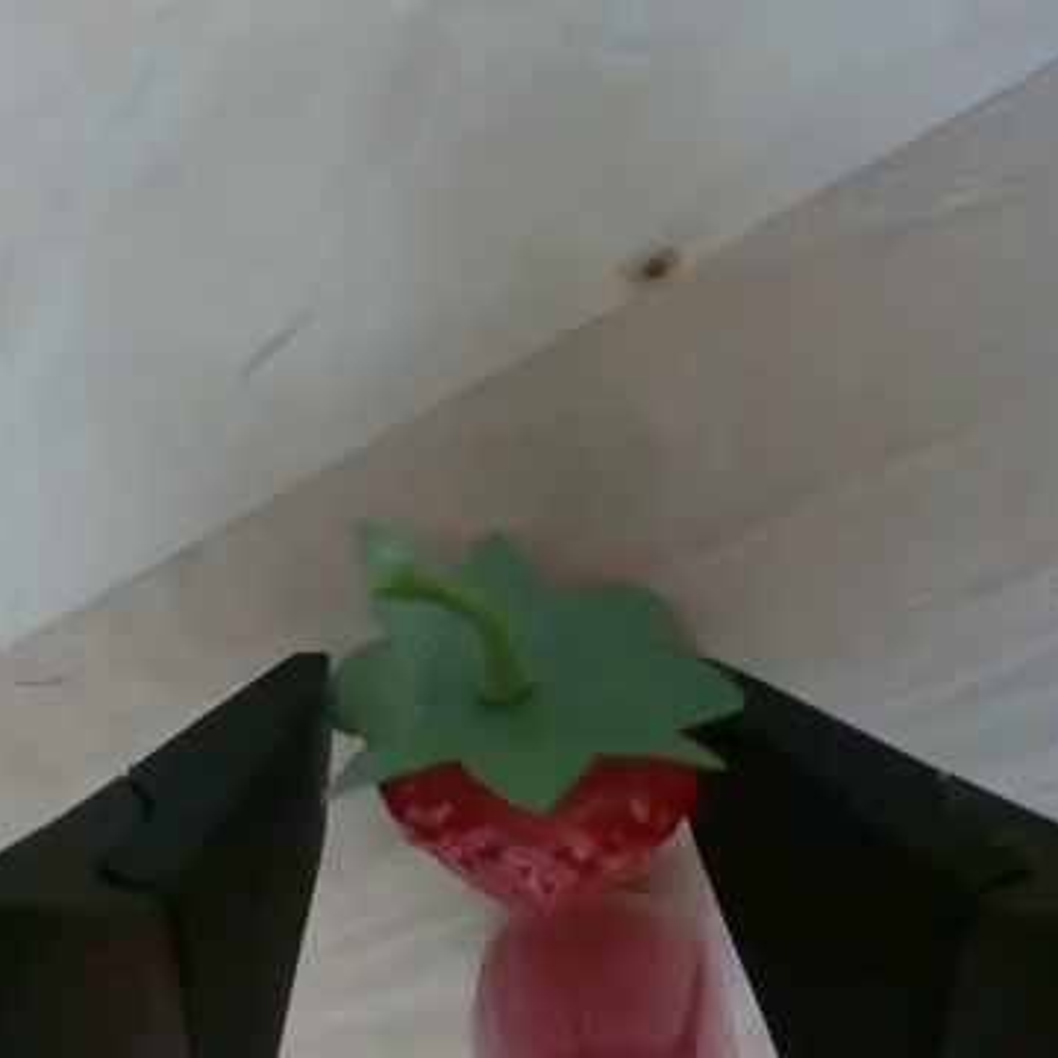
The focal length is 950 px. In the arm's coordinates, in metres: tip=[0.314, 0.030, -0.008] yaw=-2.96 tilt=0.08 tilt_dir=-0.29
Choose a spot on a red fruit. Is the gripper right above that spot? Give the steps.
Red fruit: at (542, 856)
Going straight down, the gripper lands at: (509, 704)
Gap right in the picture ≈ 0.003 m
Gap up in the picture ≈ -0.006 m
Picture right, in the arm's axes = (cos(yaw), sin(yaw)) = (cos(-2.96), sin(-2.96)) = (-0.984, -0.181)
Picture up, in the arm's axes = (-sin(yaw), cos(yaw)) = (0.181, -0.984)
Move = gap right * picture right + gap up * picture up = 0.003 * (-0.984, -0.181) + (-0.006) * (0.181, -0.984) = (-0.004, 0.005) m
Goal = tip + move = (0.314, 0.030) + (-0.004, 0.005) = (0.310, 0.035) m
Length of the move = sqrt((-0.004)^2 + 0.005^2) = 0.006 m
Lined up (within 0.02 m)? 0.006 < 0.02, so yes
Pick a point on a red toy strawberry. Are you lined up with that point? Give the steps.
Red toy strawberry: at (521, 700)
Going straight down, the gripper lands at: (509, 704)
Gap right in the picture ≈ 0.001 m
Gap up in the picture ≈ 0.009 m
Picture right, in the arm's axes = (cos(yaw), sin(yaw)) = (cos(-2.96), sin(-2.96)) = (-0.984, -0.181)
Picture up, in the arm's axes = (-sin(yaw), cos(yaw)) = (0.181, -0.984)
Move = gap right * picture right + gap up * picture up = 0.001 * (-0.984, -0.181) + 0.009 * (0.181, -0.984) = (0.001, -0.009) m
Goal = tip + move = (0.314, 0.030) + (0.001, -0.009) = (0.315, 0.021) m
Length of the move = sqrt(0.001^2 + (-0.009)^2) = 0.009 m
Lined up (within 0.02 m)? 0.009 < 0.02, so yes
